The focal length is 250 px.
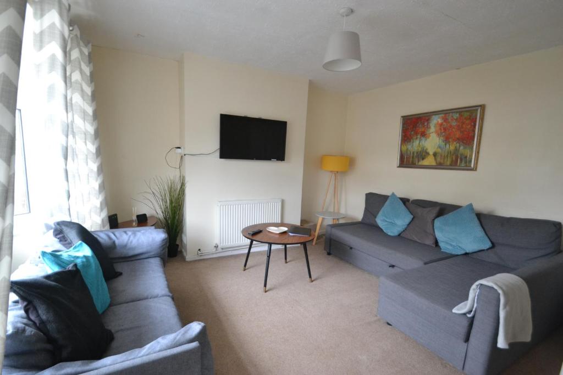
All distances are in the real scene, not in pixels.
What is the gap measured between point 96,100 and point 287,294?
320 cm

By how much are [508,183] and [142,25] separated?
417 cm

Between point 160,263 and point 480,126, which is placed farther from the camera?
point 480,126

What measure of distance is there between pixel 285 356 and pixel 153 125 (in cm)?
312

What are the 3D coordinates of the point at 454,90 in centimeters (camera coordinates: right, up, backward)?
(221, 124, -315)

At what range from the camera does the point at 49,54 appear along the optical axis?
1.79 metres

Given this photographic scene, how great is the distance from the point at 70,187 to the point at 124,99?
143 centimetres

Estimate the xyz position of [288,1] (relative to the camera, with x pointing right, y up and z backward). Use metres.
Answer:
(0.05, 1.44, -1.92)

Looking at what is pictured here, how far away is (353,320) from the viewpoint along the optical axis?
221 centimetres

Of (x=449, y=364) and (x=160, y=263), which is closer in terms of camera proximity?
(x=449, y=364)

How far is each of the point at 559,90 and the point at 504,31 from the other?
87 centimetres

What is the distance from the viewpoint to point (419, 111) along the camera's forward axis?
3.55 metres

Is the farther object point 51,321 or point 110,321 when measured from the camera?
point 110,321

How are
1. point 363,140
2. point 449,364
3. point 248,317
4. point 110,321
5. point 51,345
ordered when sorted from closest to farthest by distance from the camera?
point 51,345
point 110,321
point 449,364
point 248,317
point 363,140

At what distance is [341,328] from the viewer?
6.87 ft

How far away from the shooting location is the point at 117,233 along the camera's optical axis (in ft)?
7.58

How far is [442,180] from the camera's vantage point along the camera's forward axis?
3305 millimetres

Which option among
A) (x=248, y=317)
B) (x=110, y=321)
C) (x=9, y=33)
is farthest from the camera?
(x=248, y=317)

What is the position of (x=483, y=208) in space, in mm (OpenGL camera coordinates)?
(2397, -249, -2936)

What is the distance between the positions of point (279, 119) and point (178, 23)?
1.72 metres

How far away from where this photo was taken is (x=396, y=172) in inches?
153

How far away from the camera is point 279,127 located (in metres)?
3.62

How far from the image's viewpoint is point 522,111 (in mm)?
2621
